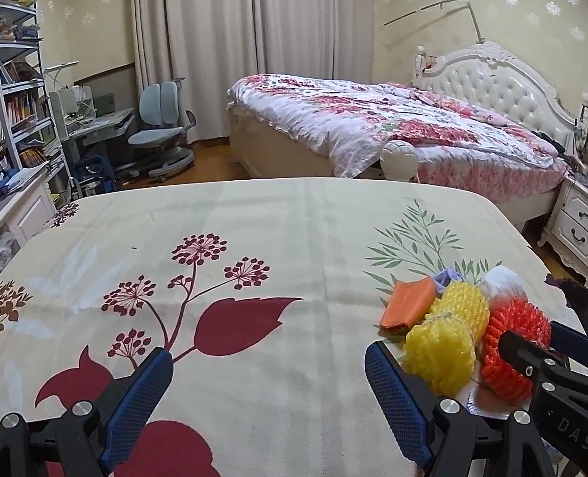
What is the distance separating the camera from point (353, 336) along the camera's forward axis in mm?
195

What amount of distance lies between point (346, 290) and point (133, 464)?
0.669 feet

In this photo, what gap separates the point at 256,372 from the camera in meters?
0.169

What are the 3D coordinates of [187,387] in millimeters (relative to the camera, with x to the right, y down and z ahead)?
(-68, 95, 156)

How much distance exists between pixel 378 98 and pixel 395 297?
1385 millimetres

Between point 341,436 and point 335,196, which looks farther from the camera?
point 335,196

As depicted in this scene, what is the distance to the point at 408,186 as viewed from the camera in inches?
16.57

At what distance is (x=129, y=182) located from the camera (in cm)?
208.4

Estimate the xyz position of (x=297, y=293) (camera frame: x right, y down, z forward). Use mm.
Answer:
(3, 44, 229)

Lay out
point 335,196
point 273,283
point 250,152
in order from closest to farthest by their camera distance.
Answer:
point 273,283
point 335,196
point 250,152

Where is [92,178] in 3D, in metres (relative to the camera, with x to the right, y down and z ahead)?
(-1.231, -0.422, 1.434)

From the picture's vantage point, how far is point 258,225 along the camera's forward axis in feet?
1.033

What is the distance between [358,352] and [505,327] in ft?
0.388

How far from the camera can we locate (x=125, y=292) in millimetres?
224

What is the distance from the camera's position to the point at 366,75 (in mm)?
2906

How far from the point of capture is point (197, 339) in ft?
0.620

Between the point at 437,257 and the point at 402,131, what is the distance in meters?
0.562

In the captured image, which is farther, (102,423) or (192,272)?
(192,272)

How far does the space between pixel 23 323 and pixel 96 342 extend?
0.112 metres

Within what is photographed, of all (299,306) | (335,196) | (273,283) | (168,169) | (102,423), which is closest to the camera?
(102,423)

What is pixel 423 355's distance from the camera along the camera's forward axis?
14.7cm

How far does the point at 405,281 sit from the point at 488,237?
178mm

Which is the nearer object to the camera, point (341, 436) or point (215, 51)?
point (341, 436)
